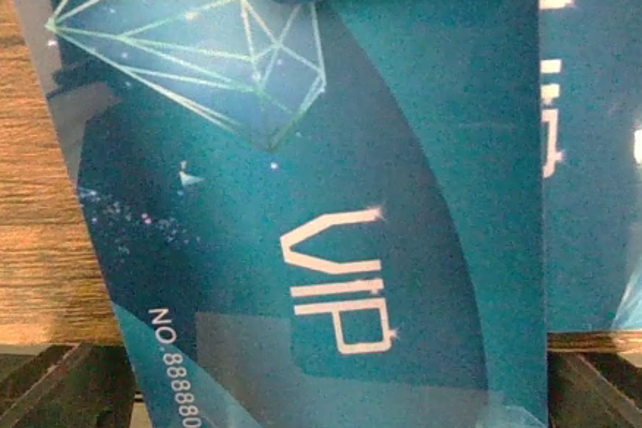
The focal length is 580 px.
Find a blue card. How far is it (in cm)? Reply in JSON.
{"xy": [307, 178], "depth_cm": 6.6}
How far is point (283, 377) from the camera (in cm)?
7.6
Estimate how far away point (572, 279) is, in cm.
6.9
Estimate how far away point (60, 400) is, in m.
0.069
